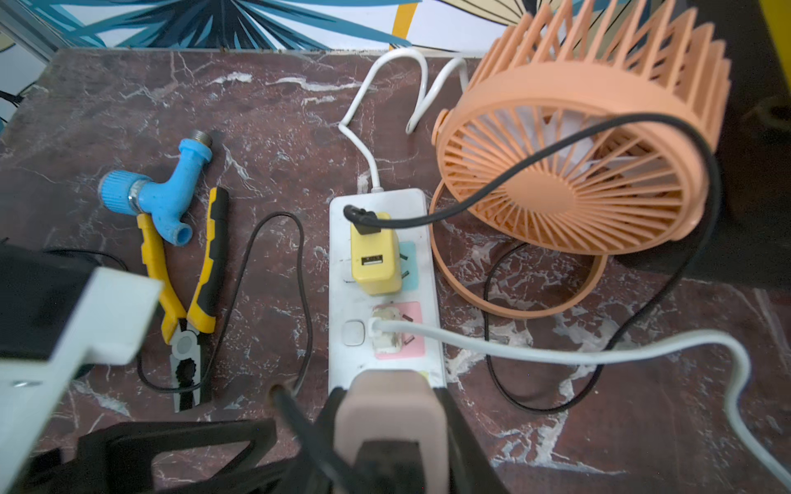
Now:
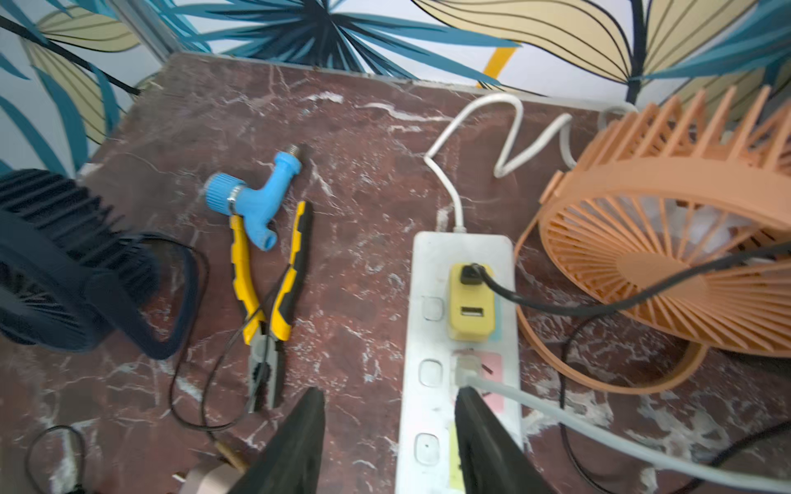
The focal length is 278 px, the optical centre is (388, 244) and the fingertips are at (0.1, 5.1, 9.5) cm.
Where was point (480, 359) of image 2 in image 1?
[399, 309]
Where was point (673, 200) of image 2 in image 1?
[540, 110]
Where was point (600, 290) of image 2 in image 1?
[508, 222]
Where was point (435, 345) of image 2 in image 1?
[355, 305]
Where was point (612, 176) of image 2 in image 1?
[491, 91]
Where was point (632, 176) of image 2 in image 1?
[506, 88]
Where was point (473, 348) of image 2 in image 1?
[392, 300]
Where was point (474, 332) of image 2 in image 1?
[374, 278]
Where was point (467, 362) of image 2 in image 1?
[385, 314]
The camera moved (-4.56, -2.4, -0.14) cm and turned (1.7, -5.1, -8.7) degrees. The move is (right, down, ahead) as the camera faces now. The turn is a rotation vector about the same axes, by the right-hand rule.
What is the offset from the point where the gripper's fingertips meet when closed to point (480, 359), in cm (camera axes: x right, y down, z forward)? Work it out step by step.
Match in image 1: (399, 309)
Lens distortion: small
Without the rotation = (399, 309) rotated by (-1.7, 5.1, 8.7) degrees = (413, 321)
Disparity in x = 413 - 480 = -67 px
Pixels from centre = 413 - 388 = 25 px
Depth = (focal length * move right - pixels from centre * move ahead) / disparity = (278 * (-4.56) - 25 * (-0.14)) / (-67) = (-1267.68 - (-3.5)) / (-67) = -1264.18 / (-67) = 18.9 cm
Right of the camera ~ 6.3 cm
Down from the camera ~ 7.4 cm
From the fingertips = (right, down, depth) - fingertips = (6.3, 7.4, 18.9) - (0.1, 5.1, 9.5) = (6.2, 2.3, 9.4) cm
If I closed now, would that point be between the fingertips? no
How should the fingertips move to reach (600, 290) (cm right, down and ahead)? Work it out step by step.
Match in image 1: (508, 222)
Lens distortion: small
Without the rotation = (508, 222) rotated by (-1.7, 5.1, 8.7) degrees = (540, 251)
Disparity in x = 540 - 600 = -60 px
Pixels from centre = 540 - 388 = 152 px
Depth = (focal length * move right - pixels from centre * move ahead) / disparity = (278 * (-4.56) - 152 * (-0.14)) / (-60) = (-1267.68 - (-21.28)) / (-60) = -1246.4 / (-60) = 20.8 cm
Right of the camera ~ 15.9 cm
Down from the camera ~ 3.2 cm
From the fingertips = (right, down, depth) - fingertips = (15.9, 3.2, 20.8) - (0.1, 5.1, 9.5) = (15.8, -1.9, 11.3) cm
If I closed now, would that point be between the fingertips? no
